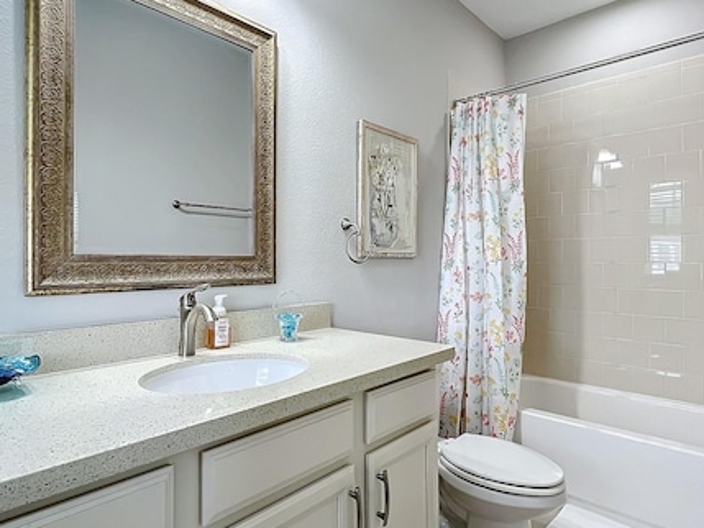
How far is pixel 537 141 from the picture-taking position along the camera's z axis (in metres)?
2.80

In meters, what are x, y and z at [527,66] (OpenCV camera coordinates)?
(1.12, -1.27, 2.84)

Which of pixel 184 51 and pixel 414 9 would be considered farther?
pixel 414 9

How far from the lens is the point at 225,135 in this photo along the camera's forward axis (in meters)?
1.38

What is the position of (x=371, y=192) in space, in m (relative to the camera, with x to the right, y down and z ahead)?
(0.08, -0.31, 1.89)

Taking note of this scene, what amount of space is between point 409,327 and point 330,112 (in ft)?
3.45

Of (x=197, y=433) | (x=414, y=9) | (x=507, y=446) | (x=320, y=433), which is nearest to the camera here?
(x=197, y=433)

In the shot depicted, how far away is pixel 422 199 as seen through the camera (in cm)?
225

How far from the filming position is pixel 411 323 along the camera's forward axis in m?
2.14

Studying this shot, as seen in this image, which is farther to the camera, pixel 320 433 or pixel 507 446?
pixel 507 446

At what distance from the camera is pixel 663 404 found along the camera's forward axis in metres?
2.31

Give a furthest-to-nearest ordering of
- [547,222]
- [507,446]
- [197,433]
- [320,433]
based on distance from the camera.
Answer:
[547,222], [507,446], [320,433], [197,433]

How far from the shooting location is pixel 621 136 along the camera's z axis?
2.50m

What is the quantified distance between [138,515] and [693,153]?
2.78 metres

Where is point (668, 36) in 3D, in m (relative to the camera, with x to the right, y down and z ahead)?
(1.65, -1.19, 2.34)

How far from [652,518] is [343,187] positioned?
1.92m

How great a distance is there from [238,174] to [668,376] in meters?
2.39

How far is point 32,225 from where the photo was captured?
0.97 m

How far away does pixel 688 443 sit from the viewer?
2.24 m

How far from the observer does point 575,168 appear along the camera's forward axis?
265 cm

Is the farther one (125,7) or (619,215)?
(619,215)

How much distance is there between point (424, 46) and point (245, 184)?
52.9 inches

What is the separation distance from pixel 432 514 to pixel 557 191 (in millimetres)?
2087
